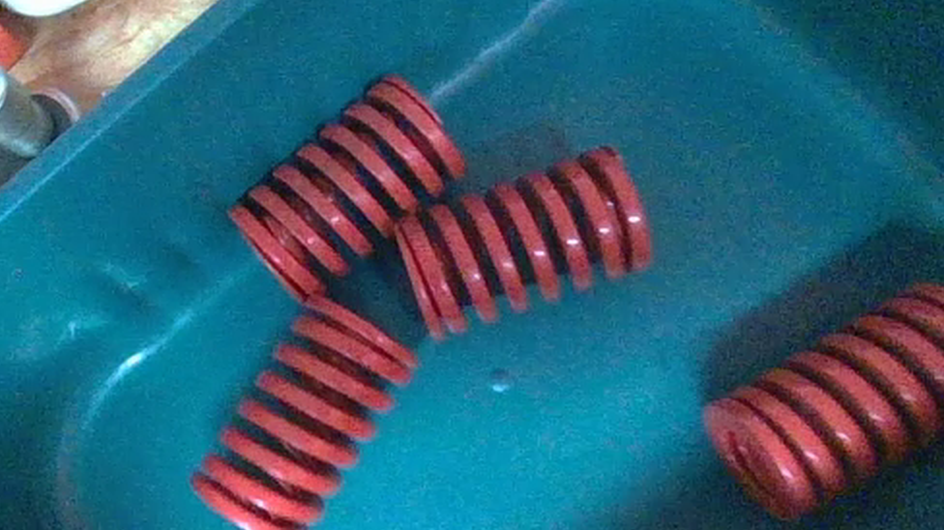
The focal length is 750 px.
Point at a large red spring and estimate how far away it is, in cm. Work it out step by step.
Pixel: (900, 378)
Endpoints: (828, 335), (900, 459)
Apparent size = √((900 − 828)² + (459 − 335)²) = 143 px
Real size ≈ 2.8 cm
Distance = focal length × real size ÷ apparent size = 750 × 2.8 ÷ 143 = 14.7 cm
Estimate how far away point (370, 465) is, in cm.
18.4
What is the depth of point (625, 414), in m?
0.18
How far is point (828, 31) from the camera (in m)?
0.17
